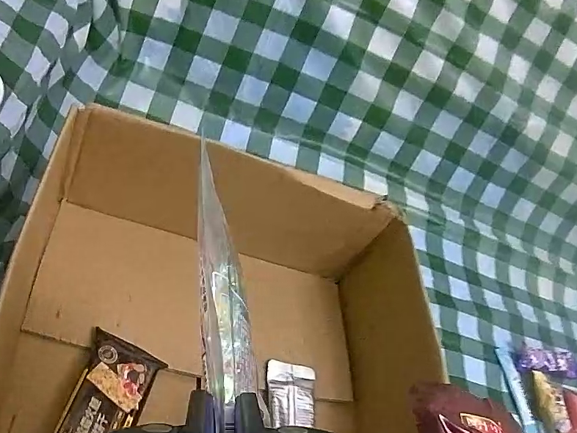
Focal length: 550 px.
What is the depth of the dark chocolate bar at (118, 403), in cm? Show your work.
Physical size ≈ 4.4 cm
Edges: (78, 385), (141, 414)
Size in pixels = √((141 - 78)² + (414 - 385)²) = 69 px
Depth = focal length × physical size / size in pixels = 550 × 4.4 / 69 = 35.1 cm
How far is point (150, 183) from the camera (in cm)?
42.5
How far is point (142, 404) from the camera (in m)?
0.344
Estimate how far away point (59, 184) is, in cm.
40.0
